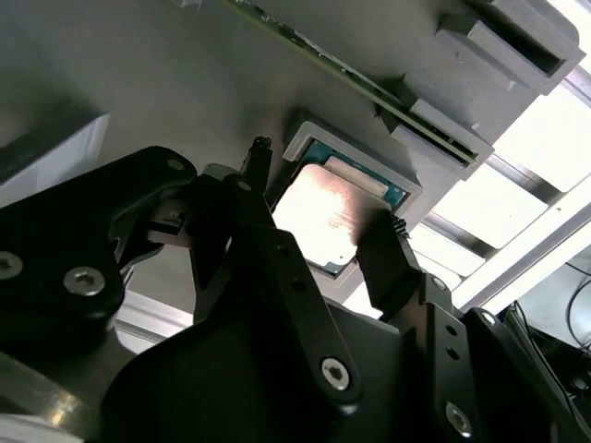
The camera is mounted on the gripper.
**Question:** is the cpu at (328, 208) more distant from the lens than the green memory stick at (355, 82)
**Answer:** yes

